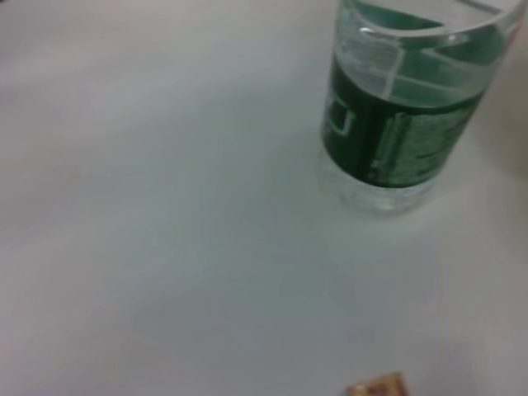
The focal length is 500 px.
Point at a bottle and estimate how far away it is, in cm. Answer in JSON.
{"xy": [417, 62], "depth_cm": 16.0}
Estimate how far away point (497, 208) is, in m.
0.25
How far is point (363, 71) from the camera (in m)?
0.17
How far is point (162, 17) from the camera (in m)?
0.31
